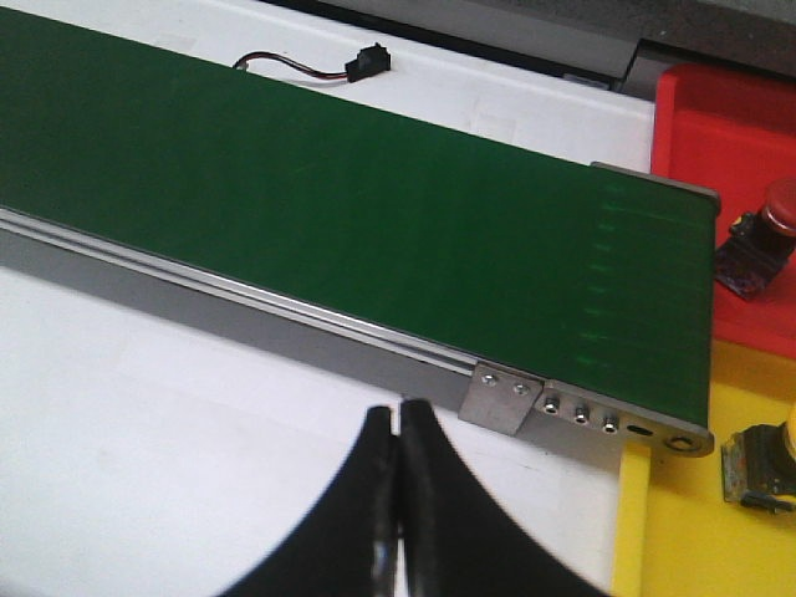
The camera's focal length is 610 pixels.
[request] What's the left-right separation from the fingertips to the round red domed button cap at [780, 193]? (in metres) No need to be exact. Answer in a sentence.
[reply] Relative to the jaws, the side-to-side position of the round red domed button cap at [780, 193] is 0.22 m right.
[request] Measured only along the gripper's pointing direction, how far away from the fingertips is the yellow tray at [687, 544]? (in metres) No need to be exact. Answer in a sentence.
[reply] The fingertips would come level with the yellow tray at [687, 544] after a forward move of 0.16 m.
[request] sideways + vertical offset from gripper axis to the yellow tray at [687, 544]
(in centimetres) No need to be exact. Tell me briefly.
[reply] You'd move 15 cm right and 17 cm down.
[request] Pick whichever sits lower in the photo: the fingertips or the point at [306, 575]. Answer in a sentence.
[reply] The point at [306, 575] is lower in the photo.
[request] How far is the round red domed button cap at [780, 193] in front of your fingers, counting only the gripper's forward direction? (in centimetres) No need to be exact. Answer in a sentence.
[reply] The approach depth from the fingertips to the round red domed button cap at [780, 193] is about 26 cm.
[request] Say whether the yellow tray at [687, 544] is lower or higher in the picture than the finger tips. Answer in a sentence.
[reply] The yellow tray at [687, 544] is lower in the picture.
